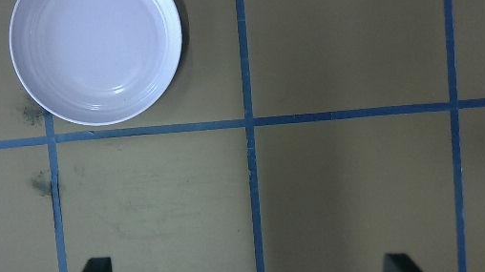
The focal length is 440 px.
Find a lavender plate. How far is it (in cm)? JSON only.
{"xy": [97, 37], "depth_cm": 52.4}
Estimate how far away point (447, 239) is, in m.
0.522
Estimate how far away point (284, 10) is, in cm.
51.9
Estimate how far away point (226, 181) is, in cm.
52.9
